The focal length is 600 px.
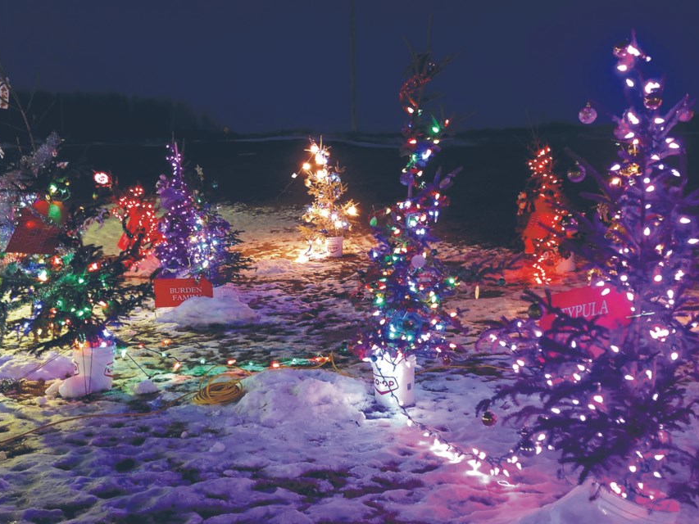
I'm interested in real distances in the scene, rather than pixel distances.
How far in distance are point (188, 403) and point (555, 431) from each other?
4.49 m

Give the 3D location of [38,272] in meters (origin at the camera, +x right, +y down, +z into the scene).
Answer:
(-3.68, 0.12, 7.07)

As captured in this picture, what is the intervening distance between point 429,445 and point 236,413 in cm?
220

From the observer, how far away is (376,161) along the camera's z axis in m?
33.3

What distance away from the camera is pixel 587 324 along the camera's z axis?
12.8 ft

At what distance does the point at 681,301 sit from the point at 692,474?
42.6 inches

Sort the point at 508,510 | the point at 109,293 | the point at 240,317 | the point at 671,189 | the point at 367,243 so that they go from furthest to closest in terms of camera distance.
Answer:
1. the point at 367,243
2. the point at 240,317
3. the point at 109,293
4. the point at 508,510
5. the point at 671,189

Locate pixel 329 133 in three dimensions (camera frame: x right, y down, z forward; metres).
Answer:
(-1.38, -8.97, 42.08)

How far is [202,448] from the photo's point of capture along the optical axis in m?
5.95

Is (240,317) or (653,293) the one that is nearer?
(653,293)

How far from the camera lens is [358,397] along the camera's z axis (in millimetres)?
6963

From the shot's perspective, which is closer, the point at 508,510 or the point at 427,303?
the point at 508,510

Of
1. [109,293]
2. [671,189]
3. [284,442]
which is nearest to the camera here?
[671,189]

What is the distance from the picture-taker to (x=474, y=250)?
16499mm

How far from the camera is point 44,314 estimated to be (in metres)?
6.93

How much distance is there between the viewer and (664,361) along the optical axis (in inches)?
154

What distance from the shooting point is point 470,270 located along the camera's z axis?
6396 millimetres

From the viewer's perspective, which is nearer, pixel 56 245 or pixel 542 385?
pixel 542 385

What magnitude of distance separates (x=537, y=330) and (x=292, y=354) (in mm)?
5084

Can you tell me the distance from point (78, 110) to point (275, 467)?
57.4m

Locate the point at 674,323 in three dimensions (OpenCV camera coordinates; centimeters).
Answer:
(209, 40, 390)

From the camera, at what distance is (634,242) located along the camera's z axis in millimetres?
3954

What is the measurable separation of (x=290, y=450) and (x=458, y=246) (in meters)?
12.2
